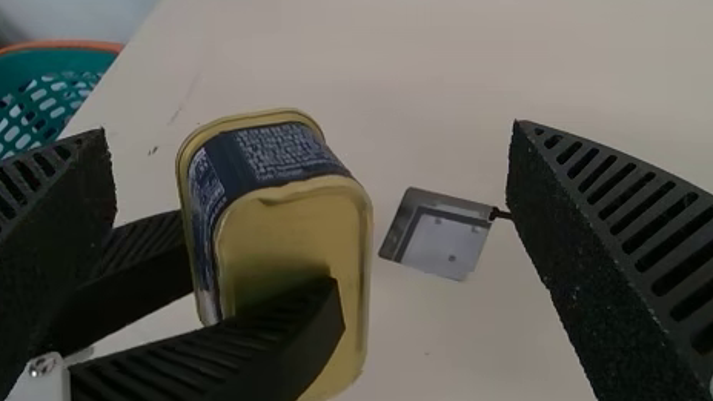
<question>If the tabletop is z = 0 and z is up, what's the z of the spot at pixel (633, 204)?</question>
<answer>approx. 24.4 centimetres</answer>
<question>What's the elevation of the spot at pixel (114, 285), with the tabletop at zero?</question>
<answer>approx. 17.1 centimetres</answer>
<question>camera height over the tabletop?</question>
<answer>approx. 33.1 centimetres</answer>
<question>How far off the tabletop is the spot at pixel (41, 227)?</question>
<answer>approx. 27.1 centimetres</answer>
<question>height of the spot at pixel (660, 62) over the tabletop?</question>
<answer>approx. 0.0 centimetres</answer>
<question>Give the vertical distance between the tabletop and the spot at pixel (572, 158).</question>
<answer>approx. 23.9 centimetres</answer>
